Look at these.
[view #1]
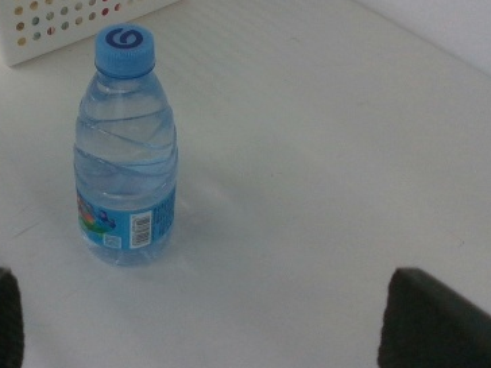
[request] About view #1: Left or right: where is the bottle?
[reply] left
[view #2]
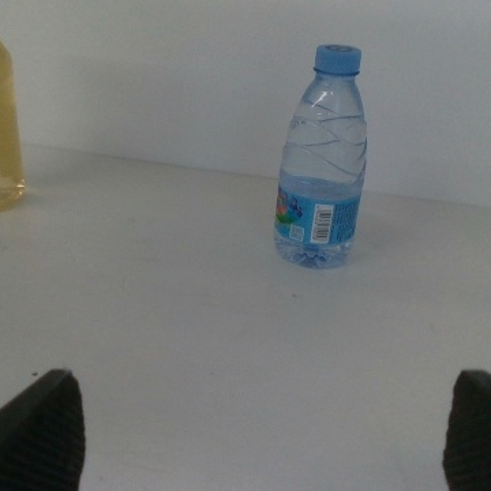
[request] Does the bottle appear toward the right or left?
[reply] right
